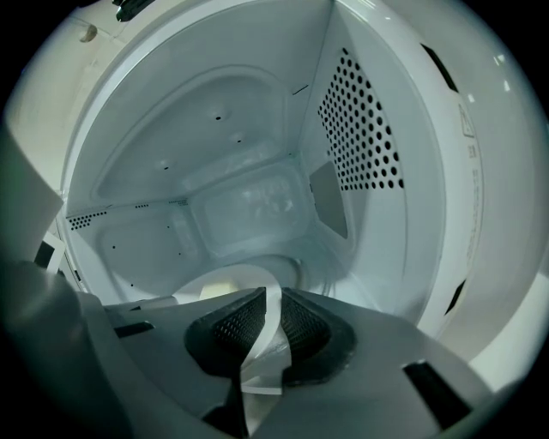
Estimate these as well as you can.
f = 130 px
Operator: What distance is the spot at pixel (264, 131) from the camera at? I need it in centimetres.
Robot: 15.3 cm or so.
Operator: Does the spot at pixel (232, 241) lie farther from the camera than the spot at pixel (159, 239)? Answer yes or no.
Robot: Yes.
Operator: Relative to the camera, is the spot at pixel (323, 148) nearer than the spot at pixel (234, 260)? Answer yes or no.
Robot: Yes.
